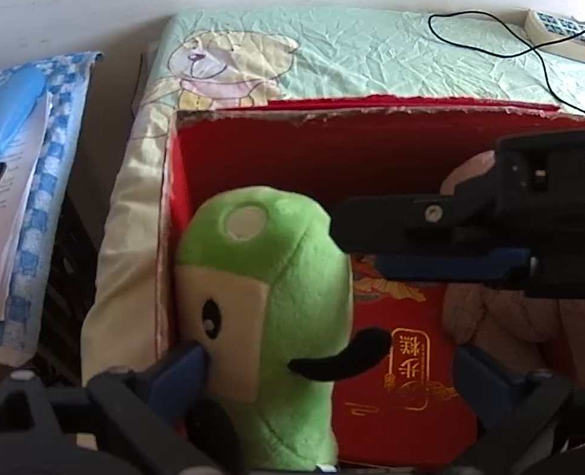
camera to the spot at (6,36) distance pls 53.3 centimetres
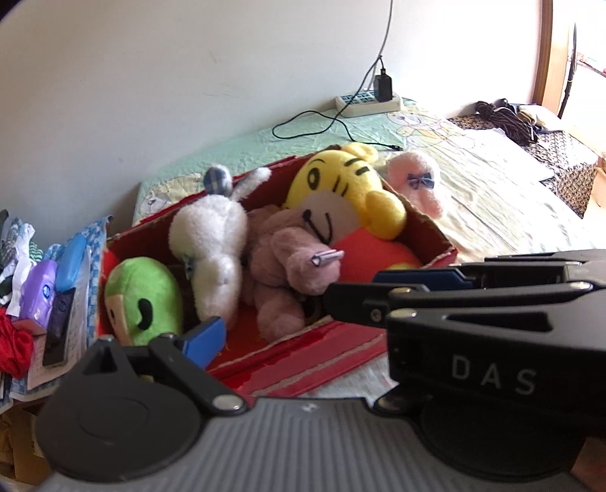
camera to the spot at (260,380) distance pls 18.2 centimetres
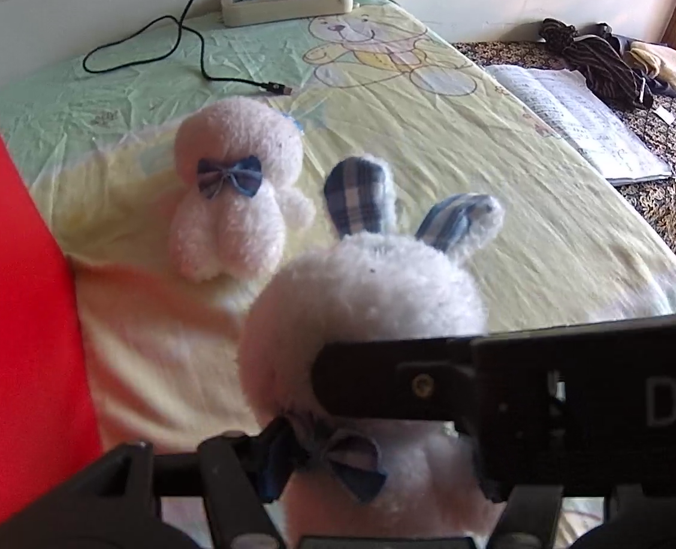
camera to the spot at (83,269) distance pls 26.6 centimetres
